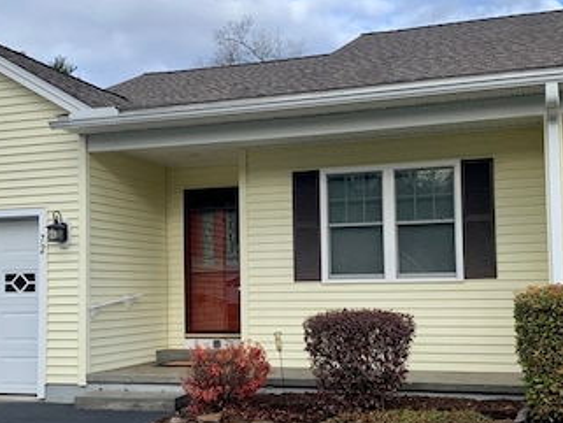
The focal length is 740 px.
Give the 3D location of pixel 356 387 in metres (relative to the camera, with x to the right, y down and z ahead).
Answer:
(0.68, 1.59, 6.67)

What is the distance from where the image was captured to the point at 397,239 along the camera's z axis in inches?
342

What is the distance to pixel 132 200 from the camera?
9.45 meters

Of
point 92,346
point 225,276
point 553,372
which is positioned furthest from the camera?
point 225,276

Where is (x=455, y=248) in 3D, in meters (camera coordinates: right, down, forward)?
(1.97, 0.42, 8.47)

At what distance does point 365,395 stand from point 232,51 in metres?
24.3

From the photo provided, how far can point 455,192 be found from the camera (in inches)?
336

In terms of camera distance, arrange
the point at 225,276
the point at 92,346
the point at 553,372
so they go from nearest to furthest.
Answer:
the point at 553,372 → the point at 92,346 → the point at 225,276

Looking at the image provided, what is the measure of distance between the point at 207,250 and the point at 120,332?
178 centimetres

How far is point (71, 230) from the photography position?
855cm

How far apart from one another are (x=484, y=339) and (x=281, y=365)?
7.82 ft

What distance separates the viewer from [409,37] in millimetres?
11017

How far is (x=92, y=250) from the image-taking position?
337 inches

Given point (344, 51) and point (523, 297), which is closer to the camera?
point (523, 297)

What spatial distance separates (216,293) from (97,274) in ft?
6.25

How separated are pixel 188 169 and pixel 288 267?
2.16 meters

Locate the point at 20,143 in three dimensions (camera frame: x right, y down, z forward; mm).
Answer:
(-3153, -820, 8896)

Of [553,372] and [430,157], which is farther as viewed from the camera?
[430,157]

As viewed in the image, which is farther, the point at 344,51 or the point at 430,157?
the point at 344,51

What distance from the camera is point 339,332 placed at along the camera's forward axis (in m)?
6.70

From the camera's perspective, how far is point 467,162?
8.52m

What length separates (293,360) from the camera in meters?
8.96

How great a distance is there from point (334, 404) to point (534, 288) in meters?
2.10
